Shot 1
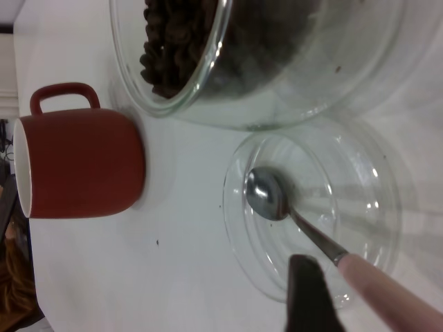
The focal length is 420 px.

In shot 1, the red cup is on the left.
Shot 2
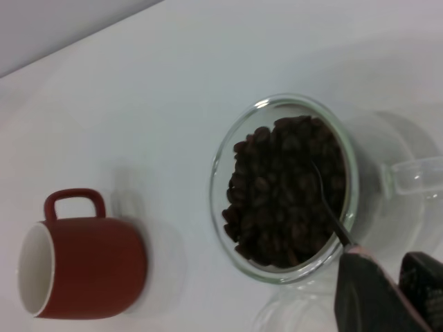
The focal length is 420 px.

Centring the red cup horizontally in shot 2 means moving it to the right.
